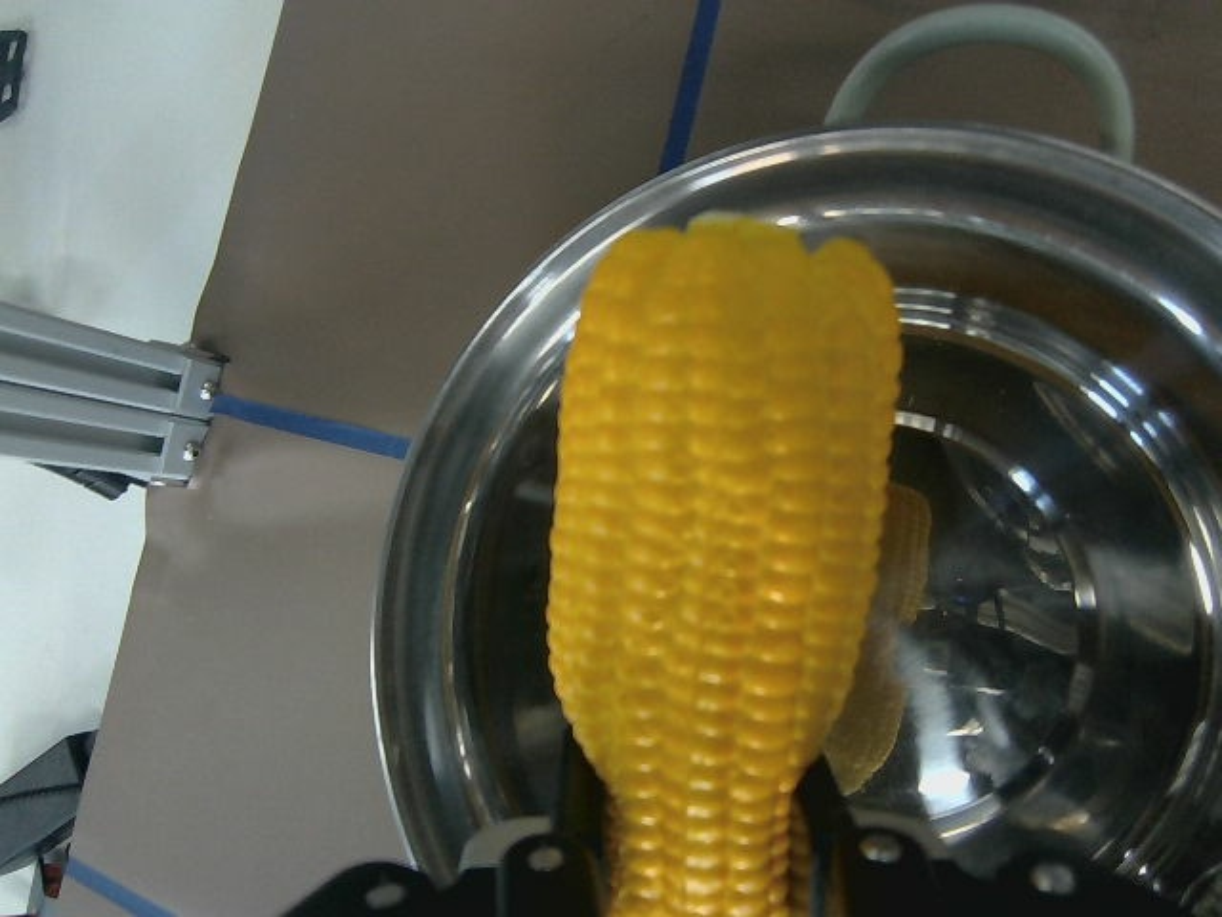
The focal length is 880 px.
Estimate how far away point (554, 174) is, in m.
0.396
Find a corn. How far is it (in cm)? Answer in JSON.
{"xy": [728, 396], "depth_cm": 13.1}
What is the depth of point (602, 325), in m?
0.139
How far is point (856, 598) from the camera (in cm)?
13.9
